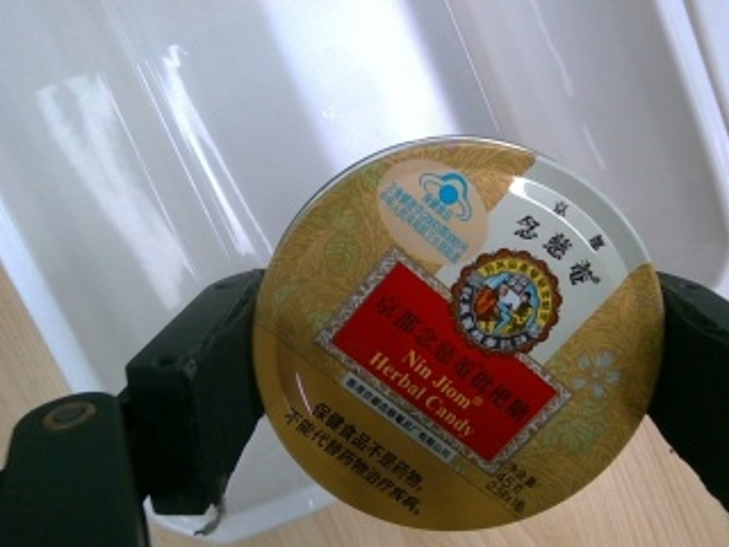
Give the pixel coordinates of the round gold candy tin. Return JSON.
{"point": [456, 331]}

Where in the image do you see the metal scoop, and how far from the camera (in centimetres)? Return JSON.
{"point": null, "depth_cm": null}

